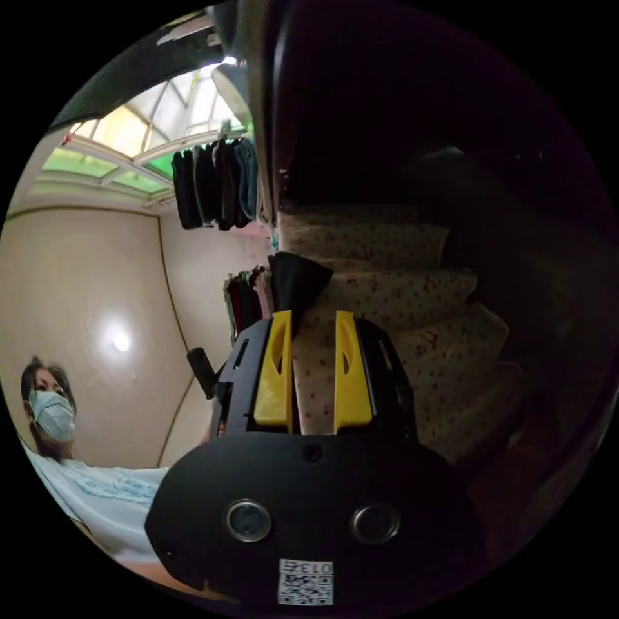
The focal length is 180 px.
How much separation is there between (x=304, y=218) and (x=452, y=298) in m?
0.46

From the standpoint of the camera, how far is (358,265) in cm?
38.0

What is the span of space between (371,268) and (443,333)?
0.22 m

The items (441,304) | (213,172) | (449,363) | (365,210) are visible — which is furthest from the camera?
(213,172)

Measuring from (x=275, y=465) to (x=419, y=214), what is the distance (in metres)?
0.70

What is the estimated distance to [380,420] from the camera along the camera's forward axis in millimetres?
58

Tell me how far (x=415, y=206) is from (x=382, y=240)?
210 mm

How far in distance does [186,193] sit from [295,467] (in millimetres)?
1041

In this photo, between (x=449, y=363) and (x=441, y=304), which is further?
(x=441, y=304)

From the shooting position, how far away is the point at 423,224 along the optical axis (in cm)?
47.4

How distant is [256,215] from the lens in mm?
709

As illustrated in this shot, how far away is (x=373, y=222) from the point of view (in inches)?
18.11

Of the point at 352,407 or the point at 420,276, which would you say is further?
the point at 420,276

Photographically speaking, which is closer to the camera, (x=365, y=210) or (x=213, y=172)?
(x=365, y=210)

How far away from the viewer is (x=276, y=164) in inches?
10.93

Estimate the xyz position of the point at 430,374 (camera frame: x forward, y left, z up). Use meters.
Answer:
(0.294, -0.234, -0.118)

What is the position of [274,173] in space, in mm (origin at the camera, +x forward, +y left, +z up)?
(311, 76, 296)

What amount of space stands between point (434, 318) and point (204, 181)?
41.08 inches

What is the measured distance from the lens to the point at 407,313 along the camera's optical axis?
0.35m

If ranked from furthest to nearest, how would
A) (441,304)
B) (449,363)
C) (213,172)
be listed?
(213,172), (441,304), (449,363)

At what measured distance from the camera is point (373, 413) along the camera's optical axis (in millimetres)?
61

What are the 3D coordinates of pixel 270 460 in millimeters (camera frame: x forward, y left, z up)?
(42, 12, -43)

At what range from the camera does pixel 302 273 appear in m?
0.31
